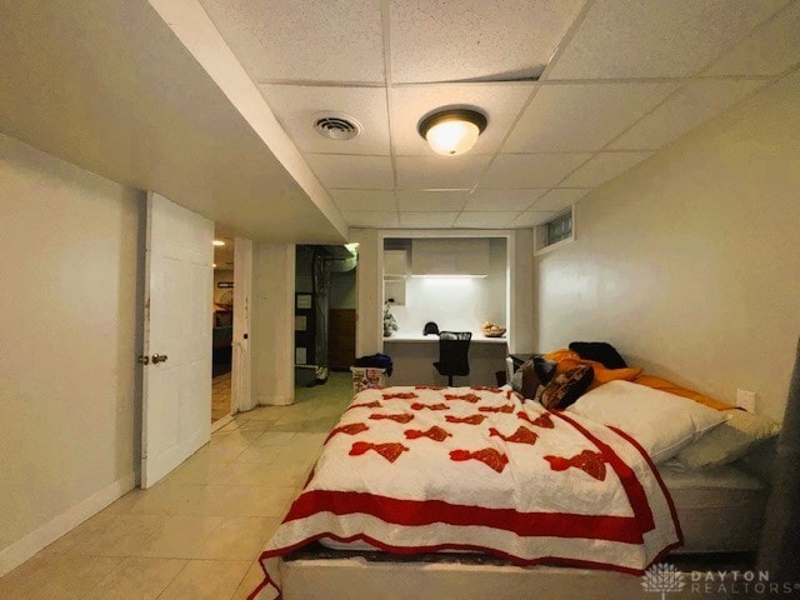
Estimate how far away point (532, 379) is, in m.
2.664
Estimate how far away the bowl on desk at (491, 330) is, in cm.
506.2
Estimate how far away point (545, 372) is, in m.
2.553
